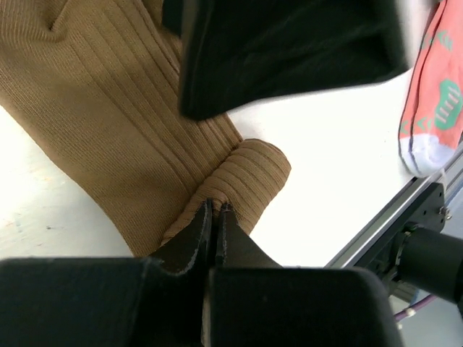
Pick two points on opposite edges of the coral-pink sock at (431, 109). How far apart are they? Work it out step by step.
Real size ≈ 15.5 cm
Edge pixels: (431, 21), (431, 174)
Size in the image = 174 − 21 = 153 px
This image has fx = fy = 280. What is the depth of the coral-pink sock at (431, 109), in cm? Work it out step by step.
Distance = focal length × real size ÷ size in the image = 280 × 15.5 ÷ 153 = 28.4 cm
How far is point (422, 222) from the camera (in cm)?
32.6
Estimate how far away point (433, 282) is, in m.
0.267
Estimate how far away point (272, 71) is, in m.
0.094
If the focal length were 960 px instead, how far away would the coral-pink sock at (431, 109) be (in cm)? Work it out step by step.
Distance = focal length × real size ÷ size in the image = 960 × 15.5 ÷ 153 = 97.3 cm
